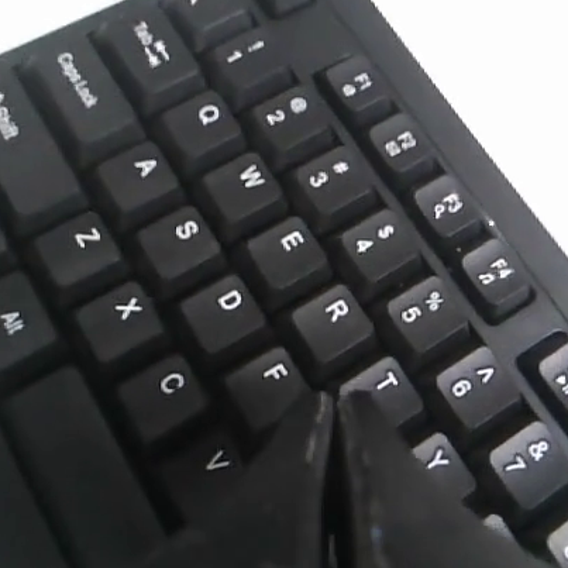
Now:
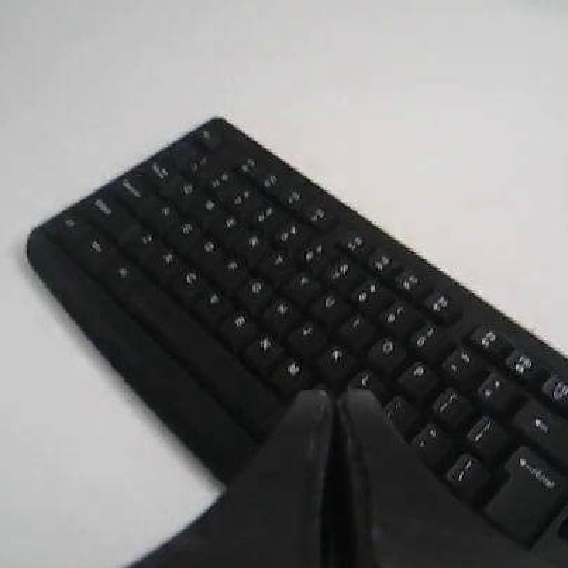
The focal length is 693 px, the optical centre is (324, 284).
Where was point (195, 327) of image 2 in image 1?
[157, 536]
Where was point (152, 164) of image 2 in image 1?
[138, 20]
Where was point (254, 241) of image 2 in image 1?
[338, 307]
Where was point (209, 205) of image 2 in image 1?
[249, 173]
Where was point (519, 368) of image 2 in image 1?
out of view
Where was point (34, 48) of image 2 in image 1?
out of view
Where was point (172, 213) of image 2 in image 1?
[161, 174]
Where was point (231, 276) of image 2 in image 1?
[270, 400]
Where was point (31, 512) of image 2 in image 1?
out of view
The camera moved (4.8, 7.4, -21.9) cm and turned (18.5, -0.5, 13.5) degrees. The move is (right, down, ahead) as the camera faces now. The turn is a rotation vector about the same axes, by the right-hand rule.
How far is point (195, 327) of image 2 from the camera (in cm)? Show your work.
In image 1: (157, 536)
Lens distortion: small
Without the rotation = (157, 536) rotated by (-18.5, 0.5, -13.5) degrees = (236, 874)
Shift in y = 874 - 327 = 547 px
Pixels from centre = 874 - 284 = 590 px
Depth = (focal length · move down - pixels from centre · move ahead) / shift = (693 · 7.4 - 590 · (-21.9)) / 547 = (5128.2 - (-12921)) / 547 = 18049.2 / 547 = 33.0 cm
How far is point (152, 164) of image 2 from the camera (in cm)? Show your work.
In image 1: (138, 20)
Lens distortion: small
Without the rotation = (138, 20) rotated by (-18.5, 0.5, -13.5) degrees = (127, 300)
Shift in y = 300 - 164 = 136 px
Pixels from centre = 300 - 284 = 16 px
Depth = (focal length · move down - pixels from centre · move ahead) / shift = (693 · 7.4 - 16 · (-21.9)) / 136 = (5128.2 - (-350.4)) / 136 = 5478.6 / 136 = 40.3 cm
